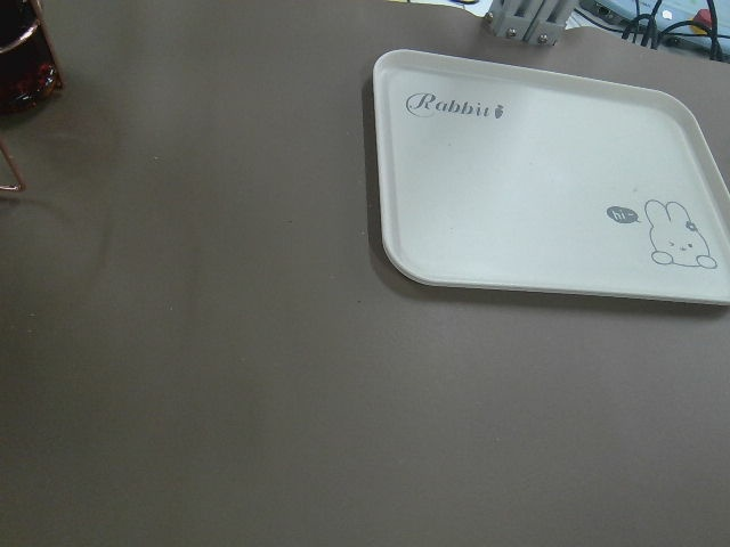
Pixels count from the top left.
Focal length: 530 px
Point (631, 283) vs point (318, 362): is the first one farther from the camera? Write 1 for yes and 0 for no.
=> 1
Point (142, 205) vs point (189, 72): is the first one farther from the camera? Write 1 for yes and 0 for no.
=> 0
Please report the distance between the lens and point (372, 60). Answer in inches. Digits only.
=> 17.7
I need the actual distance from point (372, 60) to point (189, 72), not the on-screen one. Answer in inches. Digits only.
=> 5.9
